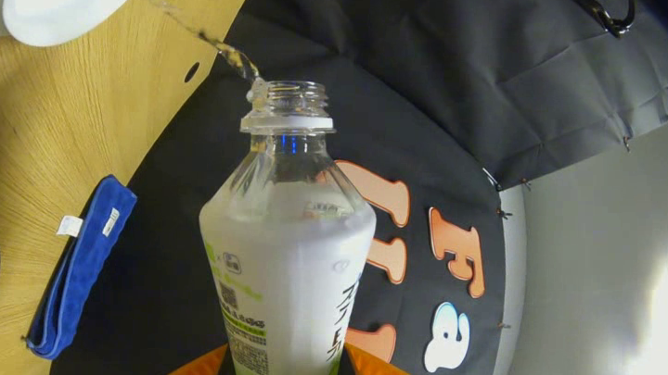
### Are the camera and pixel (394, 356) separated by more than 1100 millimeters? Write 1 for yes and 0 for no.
0

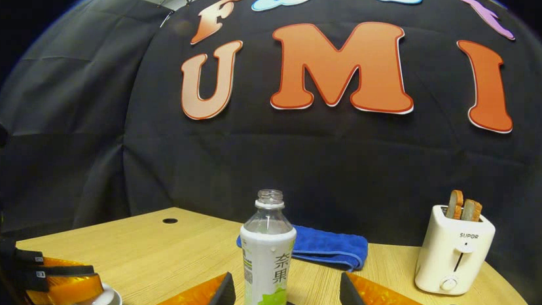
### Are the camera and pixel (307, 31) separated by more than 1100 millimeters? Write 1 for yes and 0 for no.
0

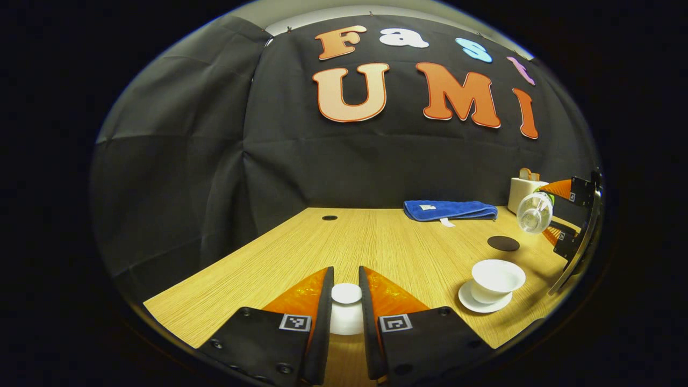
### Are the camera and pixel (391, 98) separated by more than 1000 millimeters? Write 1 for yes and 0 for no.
0

